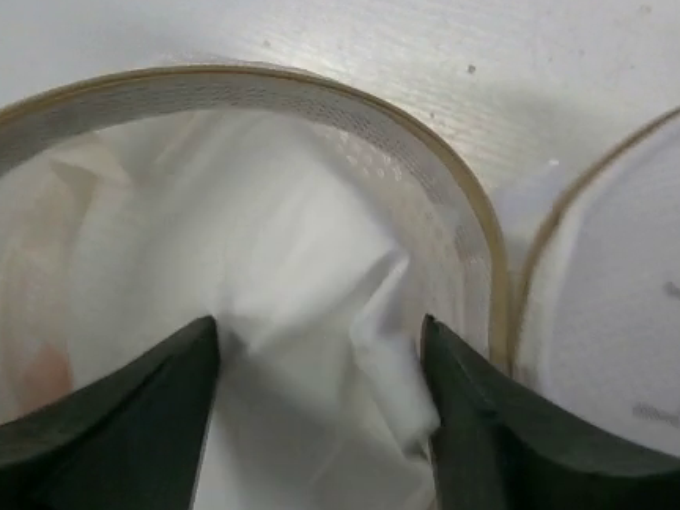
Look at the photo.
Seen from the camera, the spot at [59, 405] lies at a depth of 0.094 meters.
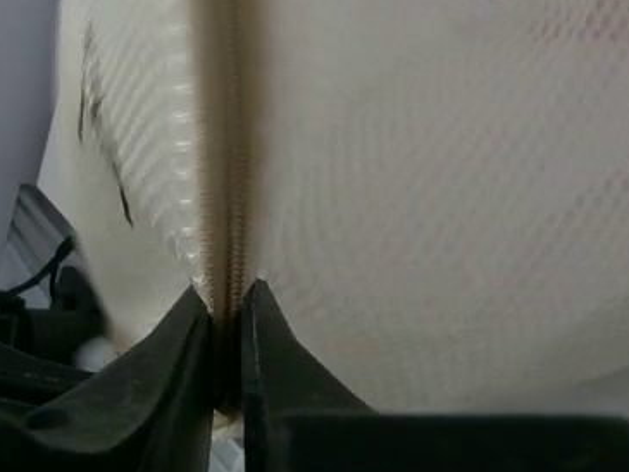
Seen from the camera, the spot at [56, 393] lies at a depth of 0.170 meters.
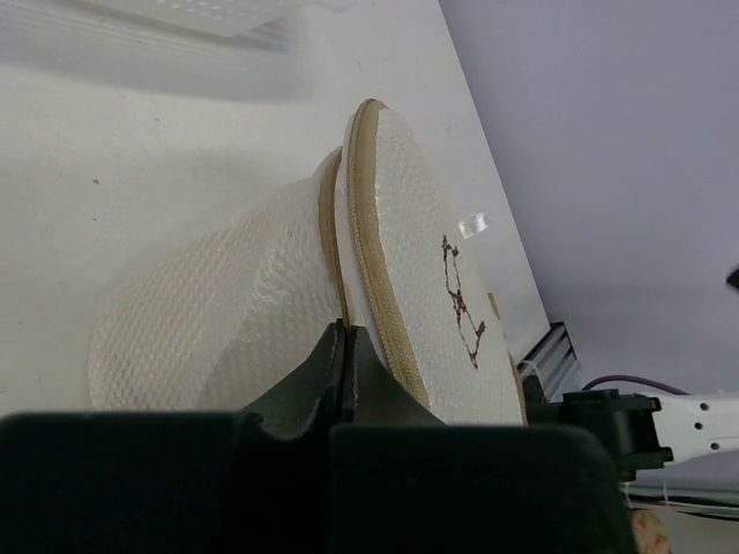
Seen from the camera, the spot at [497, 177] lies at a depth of 0.714 meters.
